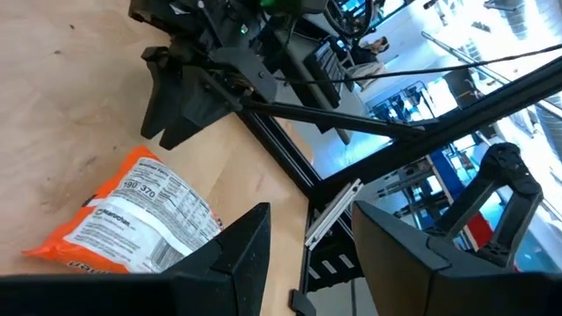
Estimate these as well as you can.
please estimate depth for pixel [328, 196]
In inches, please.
Around 21.3 in.
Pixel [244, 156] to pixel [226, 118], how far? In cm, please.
Around 6.9 cm.
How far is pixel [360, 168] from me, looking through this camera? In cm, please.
Around 50.9 cm.
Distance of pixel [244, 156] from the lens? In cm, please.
Around 44.2 cm.
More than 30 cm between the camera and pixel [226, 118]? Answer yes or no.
Yes.
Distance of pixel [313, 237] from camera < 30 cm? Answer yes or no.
No.
